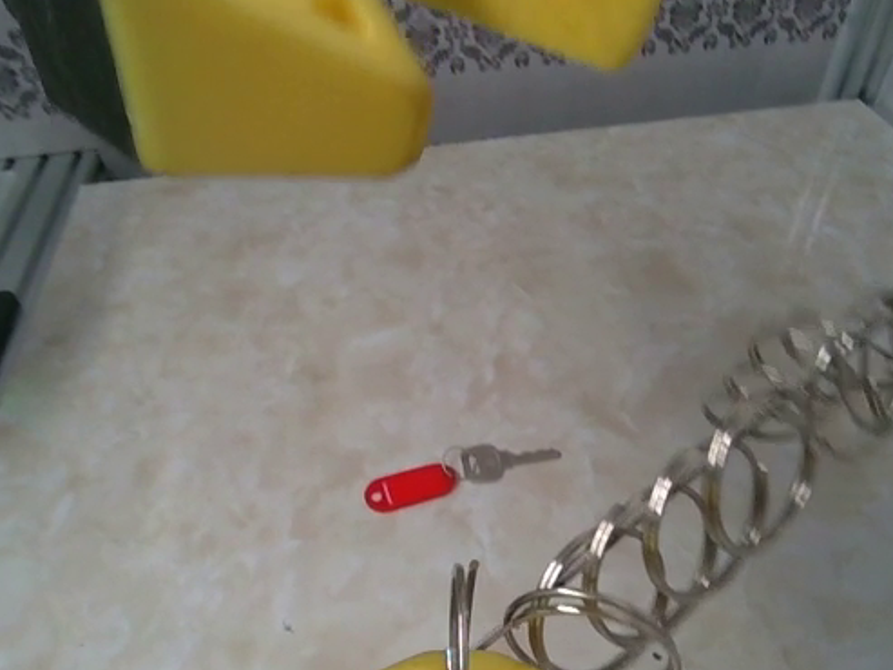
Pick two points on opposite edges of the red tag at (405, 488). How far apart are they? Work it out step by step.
Real size: about 4.7 cm
Edge pixels: (367, 499), (455, 476)
Size in the image = sqrt((455 - 367)^2 + (499 - 476)^2) = 91 px
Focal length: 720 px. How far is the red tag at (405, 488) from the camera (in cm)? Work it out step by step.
Distance from the camera = focal length * real size / size in the image = 720 * 4.7 / 91 = 37.2 cm
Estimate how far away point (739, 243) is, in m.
0.512
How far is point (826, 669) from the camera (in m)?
0.303
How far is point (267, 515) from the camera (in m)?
0.368
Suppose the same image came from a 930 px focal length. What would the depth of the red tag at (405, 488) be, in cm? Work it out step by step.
Distance from the camera = focal length * real size / size in the image = 930 * 4.7 / 91 = 48.0 cm
